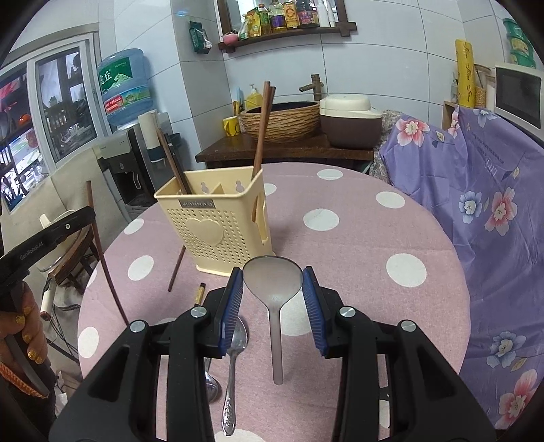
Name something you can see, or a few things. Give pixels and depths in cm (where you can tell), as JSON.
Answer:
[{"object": "metal spoon", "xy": [233, 354], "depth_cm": 21.3}, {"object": "grey spoon", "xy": [274, 282], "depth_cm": 12.5}, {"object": "basket", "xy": [217, 224], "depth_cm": 24.7}, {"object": "pink polka-dot cloth", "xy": [373, 238], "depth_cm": 33.9}, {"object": "gold band", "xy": [199, 294]}, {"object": "purple floral cover", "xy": [493, 190]}]

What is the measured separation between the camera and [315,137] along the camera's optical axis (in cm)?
84.7

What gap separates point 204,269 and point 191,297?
0.056m

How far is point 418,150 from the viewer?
0.560 meters

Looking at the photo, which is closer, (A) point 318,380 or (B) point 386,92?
(A) point 318,380

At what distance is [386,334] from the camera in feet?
0.207

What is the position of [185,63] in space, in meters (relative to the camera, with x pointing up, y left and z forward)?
(0.749, 0.420, 0.726)

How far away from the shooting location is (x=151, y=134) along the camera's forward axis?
2.439 ft

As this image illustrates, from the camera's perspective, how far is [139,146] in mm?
763

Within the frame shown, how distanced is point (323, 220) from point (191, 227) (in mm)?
248

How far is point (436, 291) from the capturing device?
0.736ft

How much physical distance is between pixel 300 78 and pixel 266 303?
119.0 cm

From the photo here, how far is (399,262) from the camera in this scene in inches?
11.23

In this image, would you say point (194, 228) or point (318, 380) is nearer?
point (318, 380)

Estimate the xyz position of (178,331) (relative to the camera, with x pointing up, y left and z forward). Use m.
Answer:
(-0.040, 0.034, 0.062)

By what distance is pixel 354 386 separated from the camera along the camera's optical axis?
0.132ft

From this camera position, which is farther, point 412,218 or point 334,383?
point 412,218

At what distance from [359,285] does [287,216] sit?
209mm
